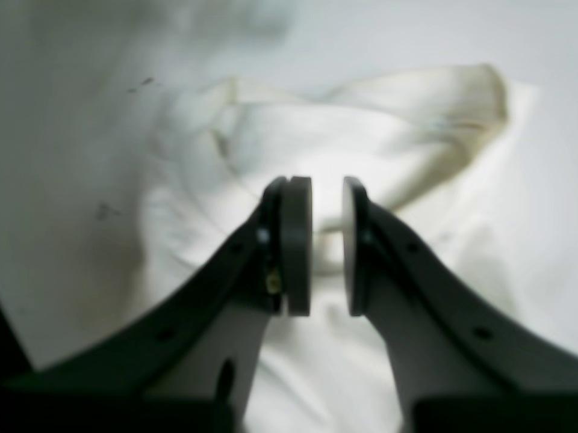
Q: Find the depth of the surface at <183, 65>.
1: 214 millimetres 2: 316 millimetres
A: 2
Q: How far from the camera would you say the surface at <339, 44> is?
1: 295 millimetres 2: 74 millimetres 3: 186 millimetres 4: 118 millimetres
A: 1
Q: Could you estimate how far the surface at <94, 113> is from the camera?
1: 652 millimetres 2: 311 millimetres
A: 2
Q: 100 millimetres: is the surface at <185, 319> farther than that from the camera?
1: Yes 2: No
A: 2
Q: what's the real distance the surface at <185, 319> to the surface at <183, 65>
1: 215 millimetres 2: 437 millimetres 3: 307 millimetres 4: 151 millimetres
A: 3
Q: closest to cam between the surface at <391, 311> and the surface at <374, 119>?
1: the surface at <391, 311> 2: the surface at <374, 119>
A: 1
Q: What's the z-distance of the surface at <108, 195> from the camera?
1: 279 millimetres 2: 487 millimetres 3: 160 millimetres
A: 1
